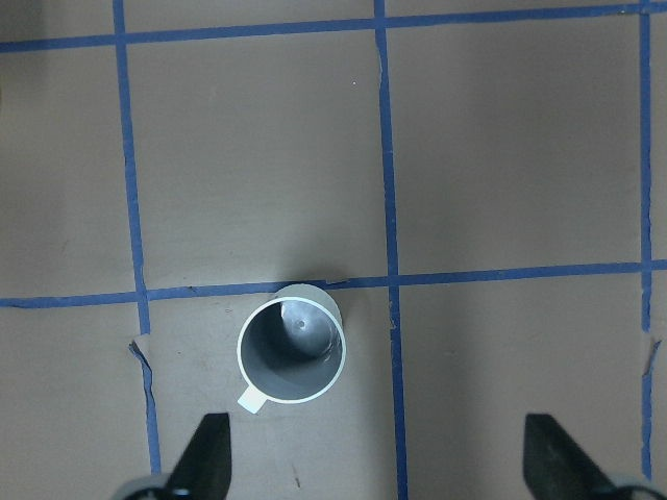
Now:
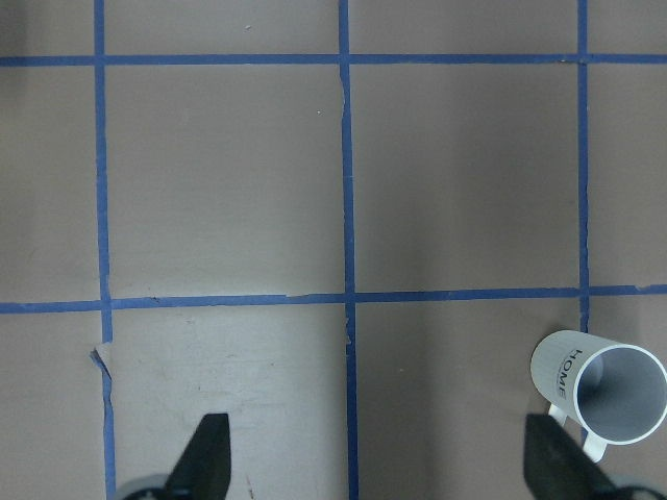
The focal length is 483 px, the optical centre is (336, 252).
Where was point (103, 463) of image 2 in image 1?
[148, 454]
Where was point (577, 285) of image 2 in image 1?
[639, 260]
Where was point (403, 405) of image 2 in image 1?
[452, 391]
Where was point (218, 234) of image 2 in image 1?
[252, 219]
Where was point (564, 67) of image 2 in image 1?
[624, 19]
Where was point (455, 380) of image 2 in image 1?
[507, 364]
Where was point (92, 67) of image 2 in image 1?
[113, 46]
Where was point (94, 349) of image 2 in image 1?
[132, 341]
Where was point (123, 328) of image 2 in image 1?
[160, 319]
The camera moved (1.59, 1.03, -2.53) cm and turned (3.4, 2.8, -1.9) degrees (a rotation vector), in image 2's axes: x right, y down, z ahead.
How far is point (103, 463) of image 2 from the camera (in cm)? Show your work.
Same point in image 1: (148, 454)
Lens distortion: small
With the camera's turn undone = (148, 454) rotated by (-3.4, -2.8, 1.9) degrees = (107, 486)
Shift in y = 486 - 463 = 23 px
Pixels from centre = 486 - 252 = 234 px
Depth = (focal length · move down - pixels from centre · move ahead) / shift = (483 · 1.03 - 234 · (-2.53)) / 23 = (497.49 - (-592.02)) / 23 = 1089.51 / 23 = 47.4 cm
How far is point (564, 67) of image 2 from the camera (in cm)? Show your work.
Same point in image 1: (624, 19)
Lens distortion: small
With the camera's turn undone = (624, 19) rotated by (-3.4, -2.8, 1.9) degrees = (593, 68)
Shift in x = 593 - 564 = 29 px
Pixels from centre = 593 - 336 = 257 px
Depth = (focal length · move right - pixels from centre · move ahead) / shift = (483 · 1.59 - 257 · (-2.53)) / 29 = (767.97 - (-650.21)) / 29 = 1418.18 / 29 = 48.9 cm
